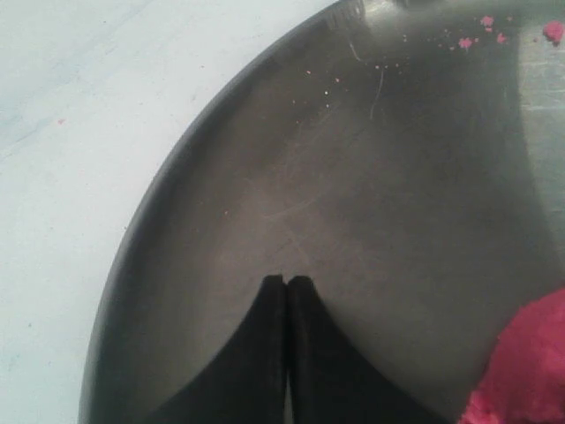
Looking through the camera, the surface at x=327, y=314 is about 9 cm away.
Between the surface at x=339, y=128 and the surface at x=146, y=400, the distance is 11 cm.
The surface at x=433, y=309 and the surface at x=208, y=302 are 7 cm apart.
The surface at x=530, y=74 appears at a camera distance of 15 cm.
